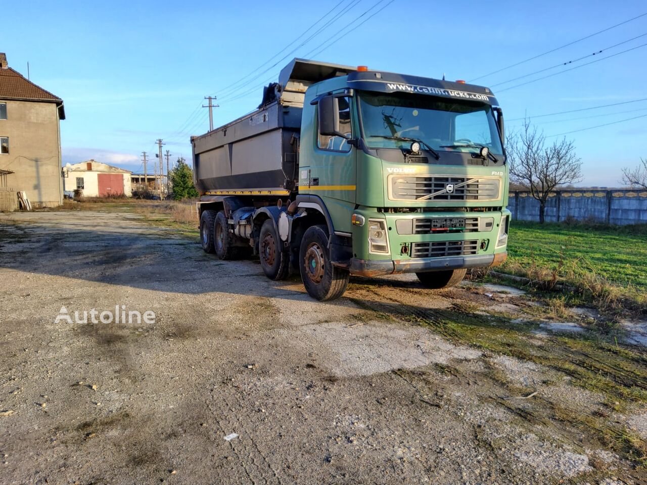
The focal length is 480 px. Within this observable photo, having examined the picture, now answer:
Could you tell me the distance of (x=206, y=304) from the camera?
23.2 ft

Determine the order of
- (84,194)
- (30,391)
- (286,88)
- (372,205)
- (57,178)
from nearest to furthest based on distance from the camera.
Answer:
(30,391) → (372,205) → (286,88) → (57,178) → (84,194)

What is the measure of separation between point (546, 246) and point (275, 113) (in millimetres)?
10420

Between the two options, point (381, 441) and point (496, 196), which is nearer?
point (381, 441)

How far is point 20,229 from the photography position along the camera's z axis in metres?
19.3

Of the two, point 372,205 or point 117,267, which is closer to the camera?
point 372,205

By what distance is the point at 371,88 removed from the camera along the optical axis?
6.14 meters

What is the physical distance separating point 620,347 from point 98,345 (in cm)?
566

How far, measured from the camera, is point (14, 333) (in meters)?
5.58

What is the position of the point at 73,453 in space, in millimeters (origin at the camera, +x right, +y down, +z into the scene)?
(-1616, 1368, 3125)

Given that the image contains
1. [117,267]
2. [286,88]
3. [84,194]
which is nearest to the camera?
[286,88]

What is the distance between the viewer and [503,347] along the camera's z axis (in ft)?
17.1

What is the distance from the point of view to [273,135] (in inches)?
339

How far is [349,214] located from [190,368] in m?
2.78

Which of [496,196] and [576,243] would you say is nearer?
[496,196]

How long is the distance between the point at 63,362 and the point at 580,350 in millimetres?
5292

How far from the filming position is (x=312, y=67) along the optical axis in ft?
27.0

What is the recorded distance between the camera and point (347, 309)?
683 cm

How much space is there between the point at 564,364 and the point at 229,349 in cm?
341

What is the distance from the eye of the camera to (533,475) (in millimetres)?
2949

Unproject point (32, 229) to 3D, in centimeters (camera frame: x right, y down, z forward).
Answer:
(-1150, -51, 1908)

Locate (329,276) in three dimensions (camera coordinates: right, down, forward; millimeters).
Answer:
(90, 478, 6871)

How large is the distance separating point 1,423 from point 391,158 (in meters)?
4.69
